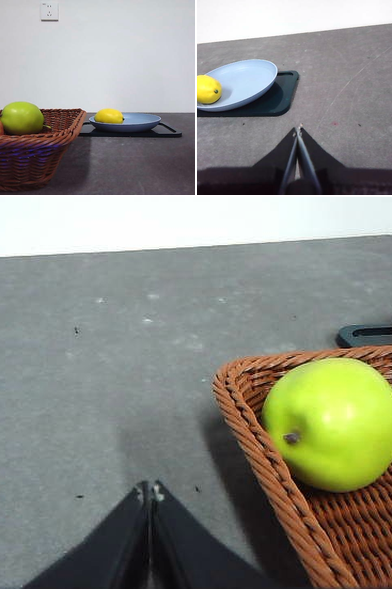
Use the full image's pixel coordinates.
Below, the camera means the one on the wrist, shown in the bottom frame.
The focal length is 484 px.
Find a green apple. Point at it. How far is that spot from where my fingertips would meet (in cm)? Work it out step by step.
Where the fingertips would meet: at (149, 497), depth ≈ 13.3 cm
Green apple: at (334, 423), depth ≈ 24.0 cm
Ahead = object depth - fingertip depth = 24.0 - 13.3 = 10.7 cm
Right of the fingertips ≈ 9.1 cm
Down from the fingertips ≈ -1.5 cm
Straight-line distance = sqrt(ahead^2 + right^2 + down^2) = sqrt(10.7^2 + 9.1^2 + (-1.5)^2) = 14.1 cm
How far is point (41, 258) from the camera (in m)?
0.707
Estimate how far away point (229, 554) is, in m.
0.091
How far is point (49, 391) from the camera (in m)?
0.402
